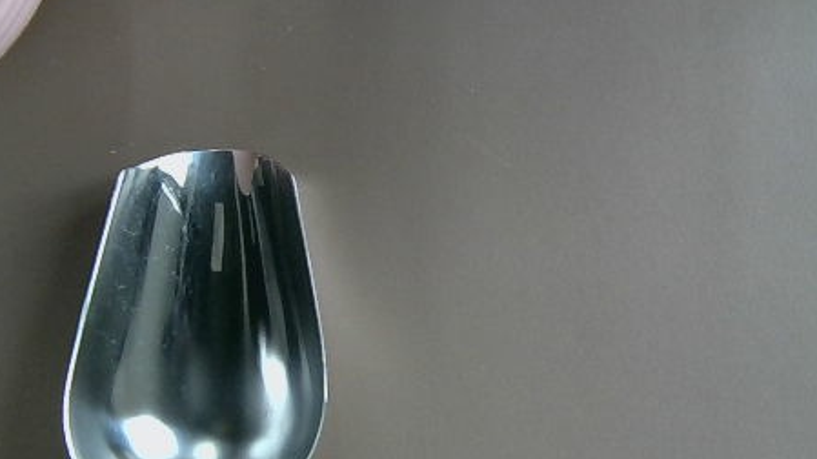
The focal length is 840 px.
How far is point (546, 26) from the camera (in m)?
0.345
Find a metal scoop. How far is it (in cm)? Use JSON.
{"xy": [193, 412], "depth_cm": 33.0}
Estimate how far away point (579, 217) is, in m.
0.346
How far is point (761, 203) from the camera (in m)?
0.343
